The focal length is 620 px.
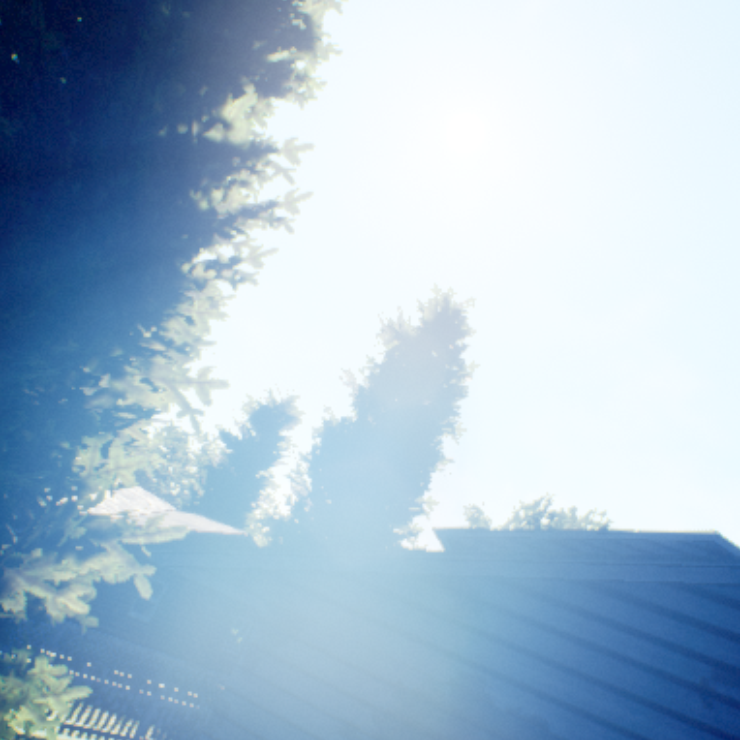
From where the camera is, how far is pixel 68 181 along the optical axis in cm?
702

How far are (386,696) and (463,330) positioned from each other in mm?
33035

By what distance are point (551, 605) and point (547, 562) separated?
618 millimetres

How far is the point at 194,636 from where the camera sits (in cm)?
2504

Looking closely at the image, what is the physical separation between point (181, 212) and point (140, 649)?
21.6 metres

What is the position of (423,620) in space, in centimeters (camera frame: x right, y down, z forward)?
(53, 251, 592)

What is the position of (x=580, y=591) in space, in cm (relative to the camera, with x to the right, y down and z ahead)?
(201, 214, 569)

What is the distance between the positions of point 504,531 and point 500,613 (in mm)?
10136

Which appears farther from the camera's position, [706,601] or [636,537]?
[636,537]

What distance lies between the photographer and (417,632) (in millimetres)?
5881

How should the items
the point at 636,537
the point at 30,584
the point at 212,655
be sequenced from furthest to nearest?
the point at 212,655 → the point at 636,537 → the point at 30,584

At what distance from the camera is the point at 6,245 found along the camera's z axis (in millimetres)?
7881

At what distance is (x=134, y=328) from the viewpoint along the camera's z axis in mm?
8825

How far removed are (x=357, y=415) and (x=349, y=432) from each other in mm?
4805

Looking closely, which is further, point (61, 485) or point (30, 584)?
point (30, 584)

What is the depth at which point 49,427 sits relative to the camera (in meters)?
6.34

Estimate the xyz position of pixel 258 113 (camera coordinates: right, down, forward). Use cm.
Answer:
(-175, -401, 1037)

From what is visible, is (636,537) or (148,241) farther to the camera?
(636,537)

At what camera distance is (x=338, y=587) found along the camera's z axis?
6328mm

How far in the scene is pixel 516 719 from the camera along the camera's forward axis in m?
5.25

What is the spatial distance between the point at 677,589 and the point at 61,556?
658 centimetres

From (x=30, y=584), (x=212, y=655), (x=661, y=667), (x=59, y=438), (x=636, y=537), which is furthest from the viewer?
(x=212, y=655)

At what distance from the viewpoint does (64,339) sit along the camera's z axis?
669cm
